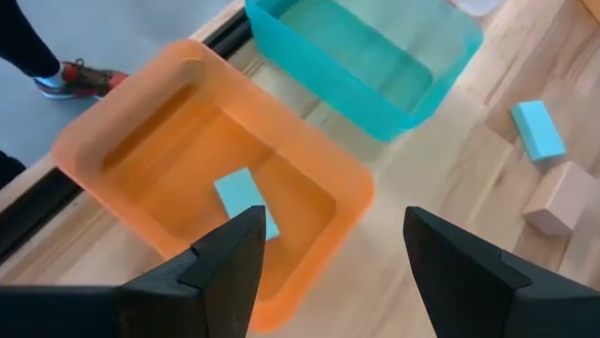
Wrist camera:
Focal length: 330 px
Not the pixel distance, the real one: how far is the green tray at [442, 39] from the orange tray at [113, 132]?
A. 63.6cm
B. 30.9cm
C. 131.2cm
D. 15.0cm
-> B
In three-dimensional space, how far apart are the tan block at [557, 197] and the teal block at [537, 129]?
A. 5.0cm
B. 7.7cm
-> B
How far does the camera sit from the orange tray at [113, 132]?
A. 17.7cm
B. 25.5cm
-> B
For the green tray at [442, 39] and the tan block at [557, 197], which is farther from the camera?
A. the green tray
B. the tan block
-> A
